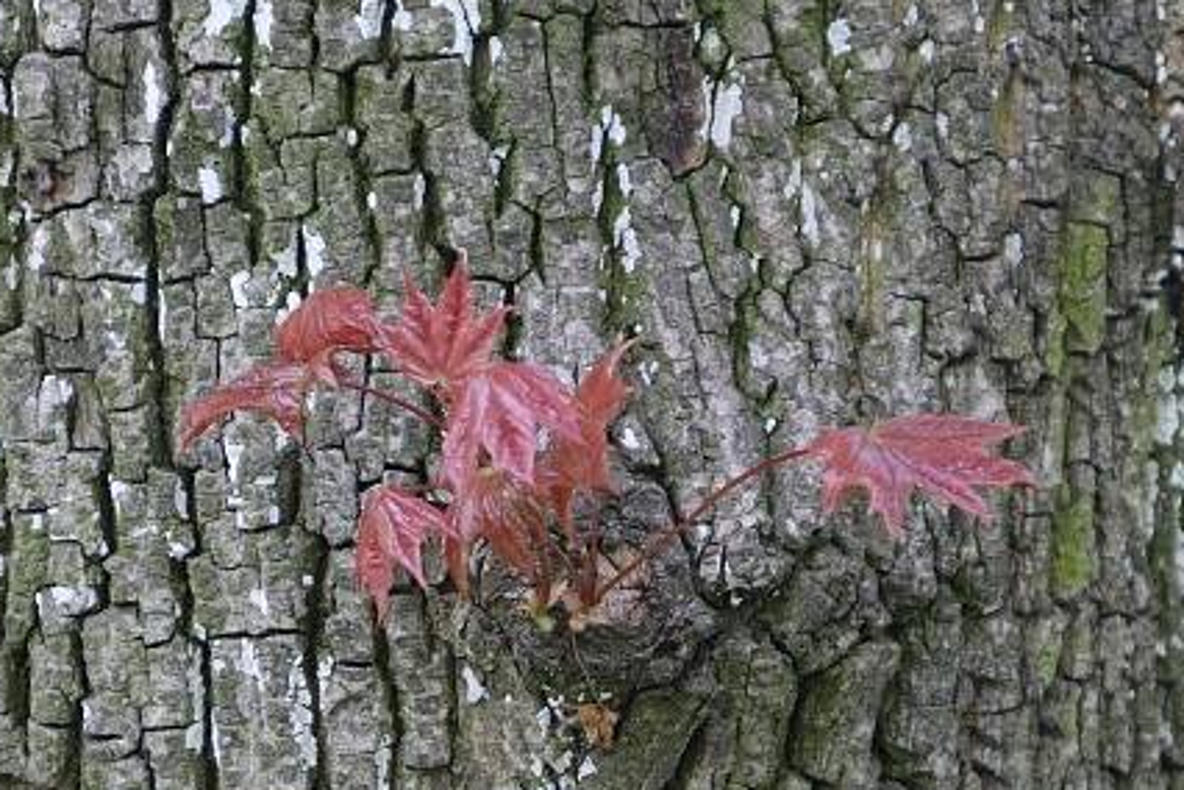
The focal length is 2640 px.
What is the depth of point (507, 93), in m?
0.696
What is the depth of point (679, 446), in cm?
69.2
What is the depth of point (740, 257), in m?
0.703
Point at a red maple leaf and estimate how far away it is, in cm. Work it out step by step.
Position in the image: (918, 463)
Endpoints: (804, 457), (1026, 468)
Size in the image = √((1026 − 804)² + (468 − 457)²) = 222 px
Real size ≈ 5.5 cm
Distance = focal length × real size / size in the image = 2640 × 5.5 / 222 = 65.4 cm
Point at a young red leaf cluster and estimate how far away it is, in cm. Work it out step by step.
Position in the image: (548, 443)
Endpoints: (190, 410), (1032, 477)
Size in the image = √((1032 − 190)² + (477 − 410)²) = 845 px
Real size ≈ 21.0 cm
Distance = focal length × real size / size in the image = 2640 × 21.0 / 845 = 65.6 cm
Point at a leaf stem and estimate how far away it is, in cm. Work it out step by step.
Position in the image: (699, 516)
Endpoints: (587, 605), (810, 443)
Size in the image = √((810 − 587)² + (605 − 443)²) = 276 px
Real size ≈ 7.0 cm
Distance = focal length × real size / size in the image = 2640 × 7.0 / 276 = 67.0 cm
